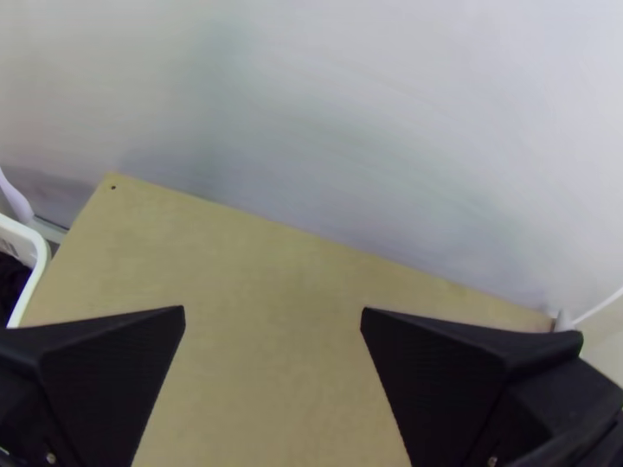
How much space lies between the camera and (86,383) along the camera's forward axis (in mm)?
43

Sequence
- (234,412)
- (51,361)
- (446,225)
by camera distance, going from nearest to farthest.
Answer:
(51,361) < (234,412) < (446,225)

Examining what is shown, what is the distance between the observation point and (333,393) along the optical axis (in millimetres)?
308

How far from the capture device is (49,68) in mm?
264

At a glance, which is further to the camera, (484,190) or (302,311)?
(484,190)

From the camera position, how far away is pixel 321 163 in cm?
42.6

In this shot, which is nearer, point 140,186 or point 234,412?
point 234,412

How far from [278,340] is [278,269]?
0.093 meters

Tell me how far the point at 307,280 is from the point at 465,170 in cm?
28.5

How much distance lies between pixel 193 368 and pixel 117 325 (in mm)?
252

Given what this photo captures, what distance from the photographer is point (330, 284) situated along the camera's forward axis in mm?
390

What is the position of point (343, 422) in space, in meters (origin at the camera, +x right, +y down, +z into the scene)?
(0.044, 0.214, 0.291)

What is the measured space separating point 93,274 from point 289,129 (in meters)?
0.311

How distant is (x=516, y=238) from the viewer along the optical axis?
0.494 m

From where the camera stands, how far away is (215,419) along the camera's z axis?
24.7 centimetres

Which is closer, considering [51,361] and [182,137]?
[51,361]

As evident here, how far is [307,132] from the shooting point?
1.266 ft

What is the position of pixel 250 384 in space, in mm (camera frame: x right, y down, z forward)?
(-61, 160, 282)

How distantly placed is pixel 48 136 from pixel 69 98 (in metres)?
0.126

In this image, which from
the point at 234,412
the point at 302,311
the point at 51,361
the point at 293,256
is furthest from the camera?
the point at 293,256

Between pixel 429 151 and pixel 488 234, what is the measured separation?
0.768 feet

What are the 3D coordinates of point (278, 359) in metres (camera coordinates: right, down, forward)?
(-0.034, 0.139, 0.309)

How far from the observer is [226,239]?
0.373m
